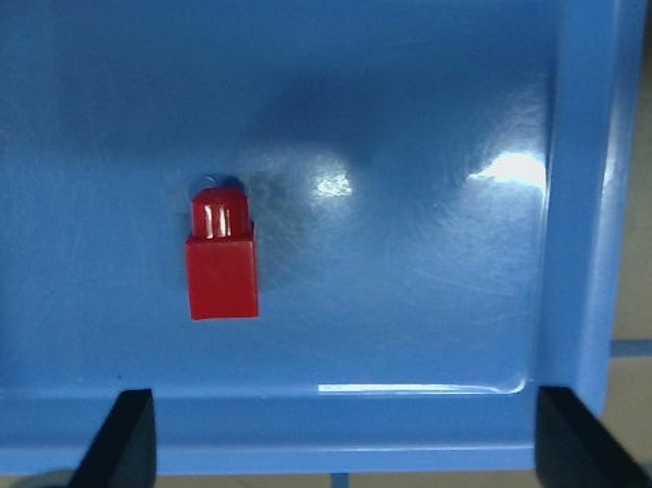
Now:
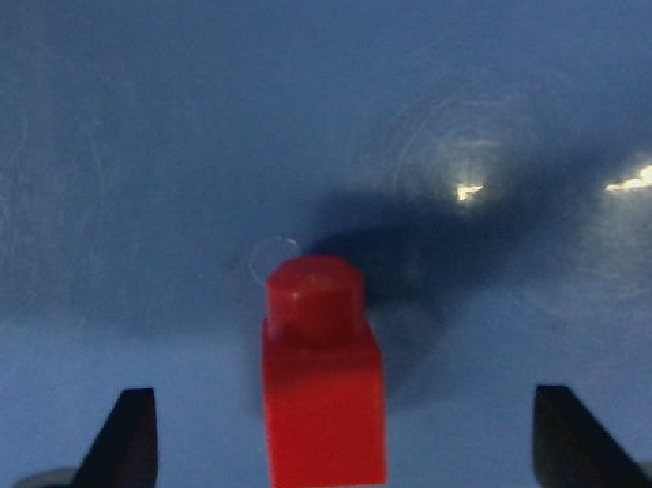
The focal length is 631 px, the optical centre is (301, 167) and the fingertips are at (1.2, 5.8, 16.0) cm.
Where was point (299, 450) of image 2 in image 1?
[207, 294]
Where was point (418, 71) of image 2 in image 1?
[287, 73]
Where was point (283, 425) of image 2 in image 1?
[197, 278]
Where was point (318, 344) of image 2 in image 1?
[220, 235]
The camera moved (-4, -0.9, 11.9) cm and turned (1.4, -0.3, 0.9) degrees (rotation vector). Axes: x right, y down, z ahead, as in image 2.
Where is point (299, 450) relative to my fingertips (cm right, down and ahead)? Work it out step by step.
Same point in image 1: (207, 294)
Lens distortion: small
Without the rotation = (207, 294) rotated by (-1.4, 0.3, -0.9) degrees = (212, 311)
Shift in y = 311 - 450 = -139 px
Pixels from centre = 311 - 167 = 144 px
Depth = (focal length * move down - pixels from centre * move ahead) / shift = (631 * (-0.9) - 144 * 11.9) / (-139) = (-567.9 - 1713.6) / (-139) = -2281.5 / (-139) = 16.4 cm
Right of the camera = (x - centre x) * depth / focal length = (299 - 301) * 16.4 / 631 = -0.1 cm
Down from the camera = (y - centre y) * depth / focal length = (450 - 167) * 16.4 / 631 = 7.4 cm
Offset = (right, down, depth) - fingertips = (-0.1, 7.4, 16.4) - (1.2, 5.8, 16.0) = (-1.3, 1.6, 0.4) cm
Between the fingers? maybe
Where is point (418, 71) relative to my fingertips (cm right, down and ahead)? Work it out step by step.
Same point in image 1: (287, 73)
Lens distortion: small
Without the rotation = (287, 73) rotated by (-1.4, 0.3, -0.9) degrees = (289, 89)
Shift in x = 289 - 418 = -129 px
Pixels from centre = 289 - 301 = -12 px
Depth = (focal length * move right - pixels from centre * move ahead) / shift = (631 * (-4) - (-12) * 11.9) / (-129) = (-2524 - (-142.8)) / (-129) = -2381.2 / (-129) = 18.5 cm
Right of the camera = (x - centre x) * depth / focal length = (418 - 301) * 18.5 / 631 = 3.4 cm
Down from the camera = (y - centre y) * depth / focal length = (71 - 167) * 18.5 / 631 = -2.8 cm
Offset = (right, down, depth) - fingertips = (3.4, -2.8, 18.5) - (1.2, 5.8, 16.0) = (2.2, -8.6, 2.5) cm
Between the fingers? no
